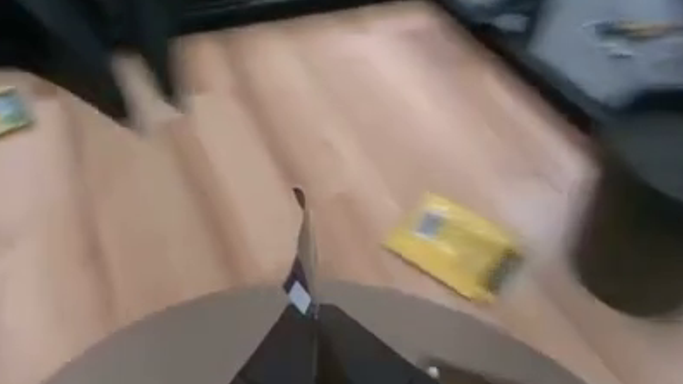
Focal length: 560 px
In terms of distance to the camera, between the point at (249, 57) and the point at (464, 295) the larger belongs to the point at (249, 57).
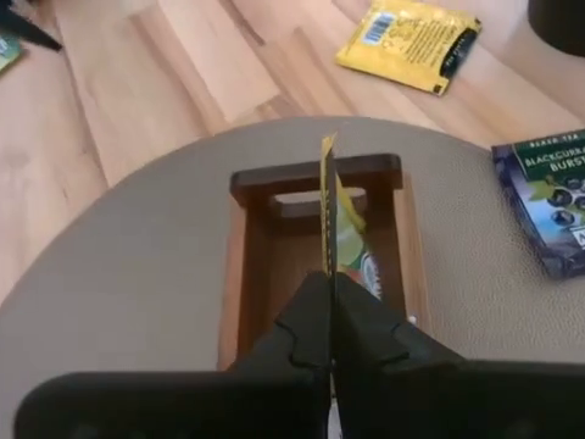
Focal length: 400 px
In terms of distance to the camera, between the point at (73, 159) and the point at (243, 345) the larger belongs to the point at (73, 159).
